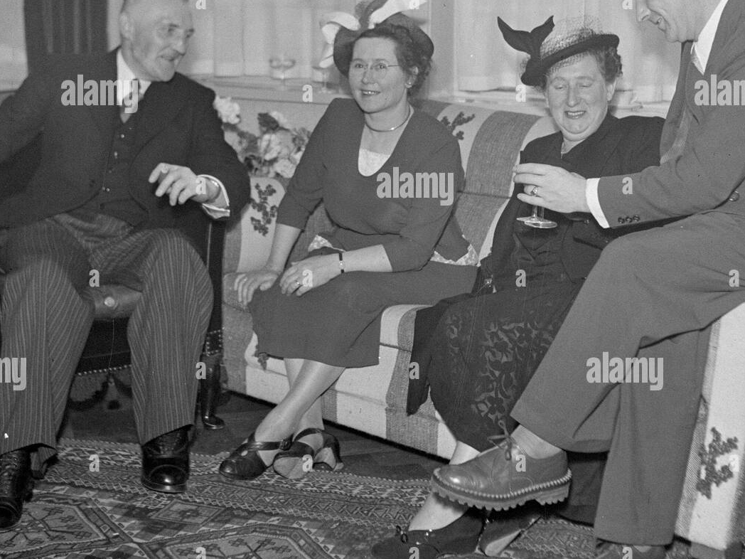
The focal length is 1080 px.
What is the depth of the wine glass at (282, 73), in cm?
468.4
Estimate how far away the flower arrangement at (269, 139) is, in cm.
367.4
